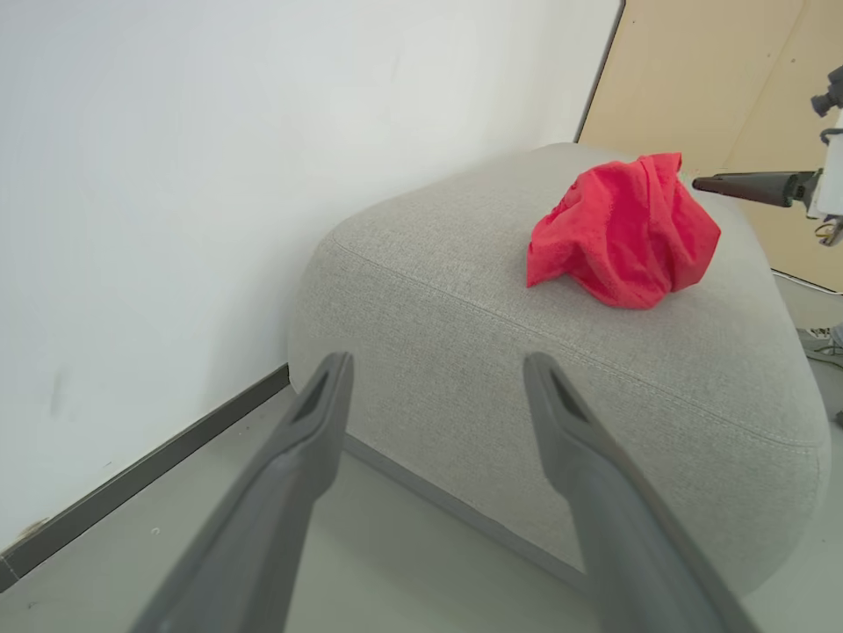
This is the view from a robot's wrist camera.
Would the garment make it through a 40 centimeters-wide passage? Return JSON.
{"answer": true}
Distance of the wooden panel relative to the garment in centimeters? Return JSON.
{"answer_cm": 175.2}
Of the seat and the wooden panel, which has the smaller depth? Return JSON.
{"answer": "seat"}
